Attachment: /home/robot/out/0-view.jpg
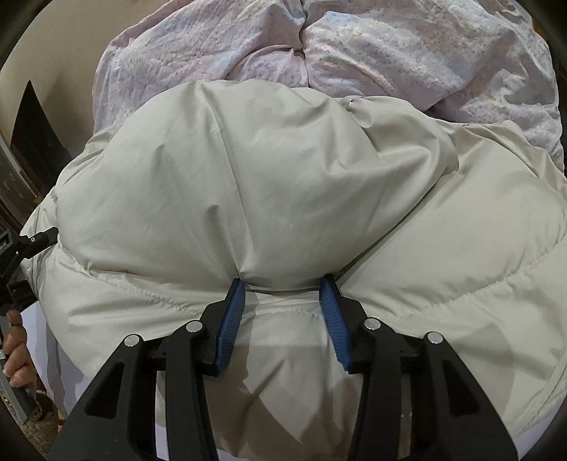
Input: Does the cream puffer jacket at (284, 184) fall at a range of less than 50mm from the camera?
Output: No
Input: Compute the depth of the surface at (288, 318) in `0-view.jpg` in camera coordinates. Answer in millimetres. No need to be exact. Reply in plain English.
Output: 107mm, roughly.
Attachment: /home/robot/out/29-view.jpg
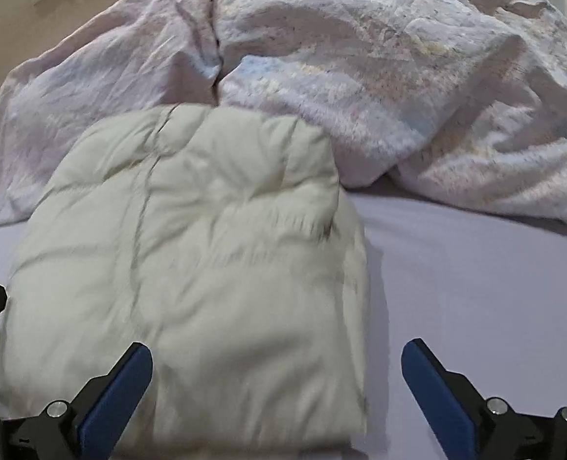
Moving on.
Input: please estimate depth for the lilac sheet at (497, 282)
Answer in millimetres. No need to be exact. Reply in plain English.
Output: It's 249mm away.
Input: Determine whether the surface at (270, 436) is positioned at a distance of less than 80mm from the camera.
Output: No
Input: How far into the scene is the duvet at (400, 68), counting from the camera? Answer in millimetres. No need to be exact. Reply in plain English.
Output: Its depth is about 270mm.
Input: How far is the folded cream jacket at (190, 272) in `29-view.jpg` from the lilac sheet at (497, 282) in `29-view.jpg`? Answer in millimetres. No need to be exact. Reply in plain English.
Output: It's about 285mm.
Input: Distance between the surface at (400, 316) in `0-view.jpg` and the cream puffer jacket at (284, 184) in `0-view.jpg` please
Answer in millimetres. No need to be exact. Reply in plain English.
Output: Roughly 89mm in a straight line.
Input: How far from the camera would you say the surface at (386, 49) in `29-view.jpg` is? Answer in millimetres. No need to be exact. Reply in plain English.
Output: 265mm.
